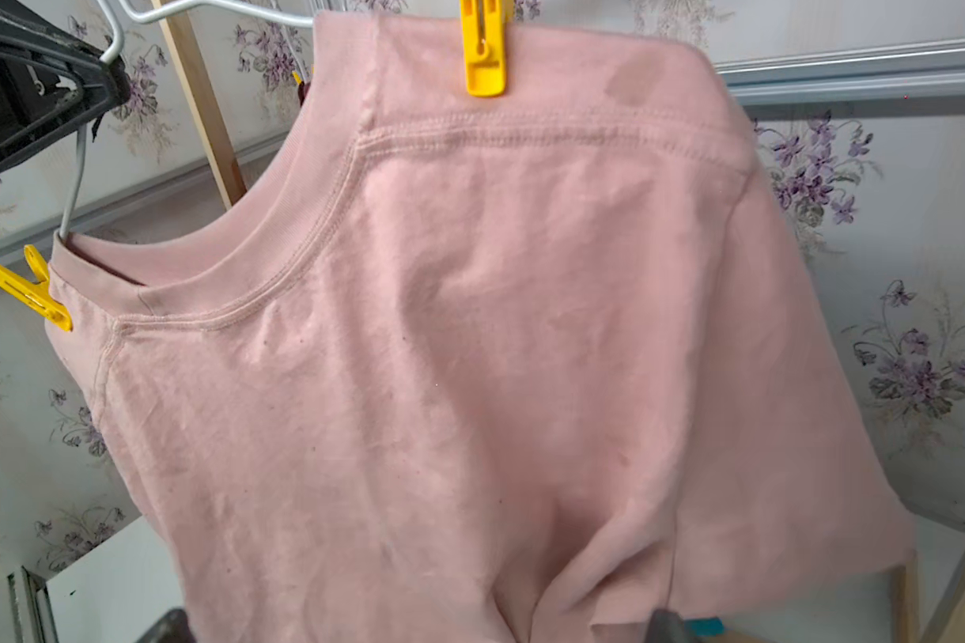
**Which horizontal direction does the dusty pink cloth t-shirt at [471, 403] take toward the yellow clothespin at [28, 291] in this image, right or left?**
left

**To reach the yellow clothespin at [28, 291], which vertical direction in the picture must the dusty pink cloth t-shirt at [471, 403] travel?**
up

